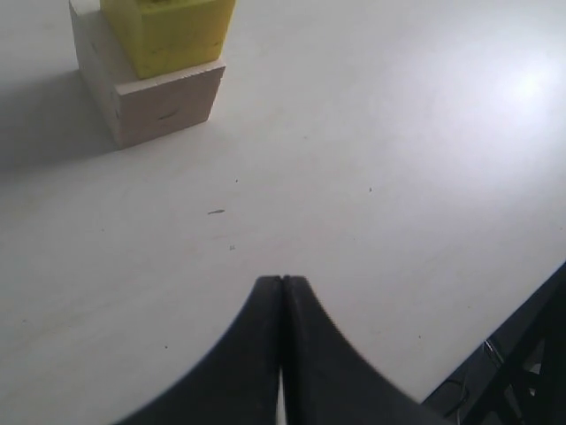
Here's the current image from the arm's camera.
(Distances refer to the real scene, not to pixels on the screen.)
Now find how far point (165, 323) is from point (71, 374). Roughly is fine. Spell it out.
seven centimetres

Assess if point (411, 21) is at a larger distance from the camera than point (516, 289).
yep

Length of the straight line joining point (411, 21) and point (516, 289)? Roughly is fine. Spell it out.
thirty-two centimetres

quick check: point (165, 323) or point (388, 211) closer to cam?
point (165, 323)

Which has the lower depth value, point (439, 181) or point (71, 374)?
point (71, 374)

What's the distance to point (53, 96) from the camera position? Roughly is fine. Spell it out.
thirty-five centimetres

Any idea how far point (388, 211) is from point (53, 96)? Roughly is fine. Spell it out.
thirty-one centimetres

